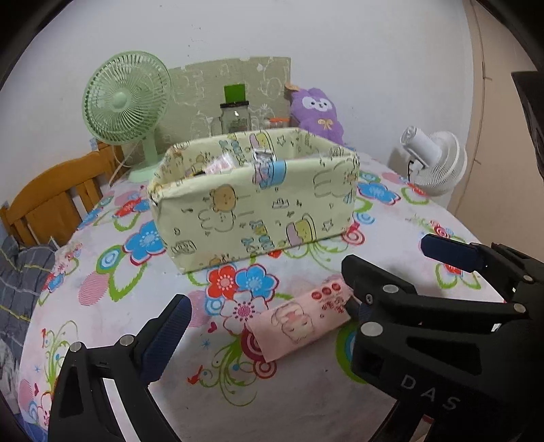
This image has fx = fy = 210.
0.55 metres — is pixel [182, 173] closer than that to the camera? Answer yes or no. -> Yes
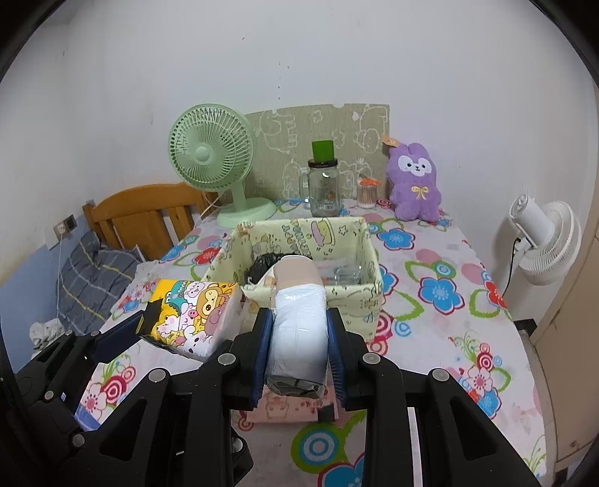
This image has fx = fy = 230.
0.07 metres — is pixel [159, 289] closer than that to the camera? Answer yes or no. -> No
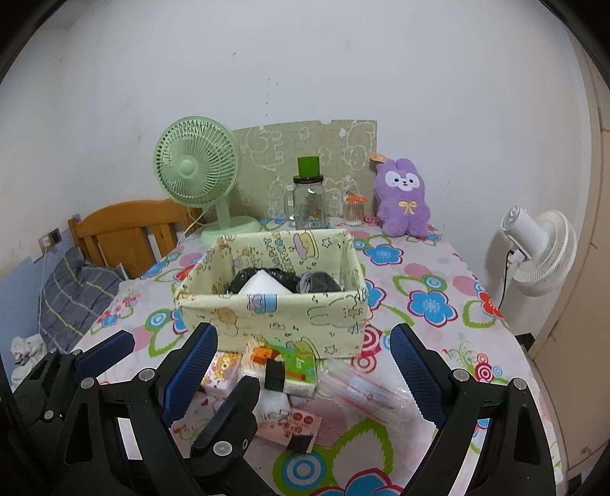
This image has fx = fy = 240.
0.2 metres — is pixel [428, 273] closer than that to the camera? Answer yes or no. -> No
